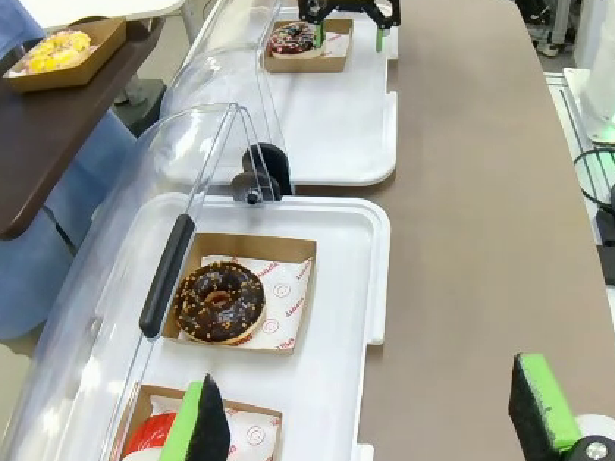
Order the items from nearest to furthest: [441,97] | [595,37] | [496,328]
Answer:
[496,328] < [441,97] < [595,37]

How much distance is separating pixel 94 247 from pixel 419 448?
0.415m

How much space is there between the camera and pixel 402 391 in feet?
1.560

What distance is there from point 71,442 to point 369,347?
0.310m

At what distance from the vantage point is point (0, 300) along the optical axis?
0.578 meters

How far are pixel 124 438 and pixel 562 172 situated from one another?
59.6 cm

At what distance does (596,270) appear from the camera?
1.742 ft

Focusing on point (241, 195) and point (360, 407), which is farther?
point (241, 195)

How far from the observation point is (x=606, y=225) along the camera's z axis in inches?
28.64

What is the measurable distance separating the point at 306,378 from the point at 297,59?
513 millimetres

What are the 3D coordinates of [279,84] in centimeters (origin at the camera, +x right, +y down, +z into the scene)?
(-4.4, -22.7, 80.3)

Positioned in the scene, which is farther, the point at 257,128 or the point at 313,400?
the point at 257,128

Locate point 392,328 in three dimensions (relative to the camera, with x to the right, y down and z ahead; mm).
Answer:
(85, 98, 519)

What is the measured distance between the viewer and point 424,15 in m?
0.917

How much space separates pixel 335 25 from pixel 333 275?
0.513 m

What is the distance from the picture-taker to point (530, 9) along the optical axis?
2220mm

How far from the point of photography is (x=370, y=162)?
0.664 meters

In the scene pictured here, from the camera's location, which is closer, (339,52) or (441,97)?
(441,97)

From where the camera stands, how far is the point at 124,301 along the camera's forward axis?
55.7 centimetres

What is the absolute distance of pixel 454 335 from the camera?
19.94 inches

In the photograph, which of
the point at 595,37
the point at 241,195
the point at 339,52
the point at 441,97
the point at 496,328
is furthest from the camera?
the point at 595,37

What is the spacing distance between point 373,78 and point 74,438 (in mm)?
636

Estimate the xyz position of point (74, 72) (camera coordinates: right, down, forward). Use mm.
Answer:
(-228, -152, 467)
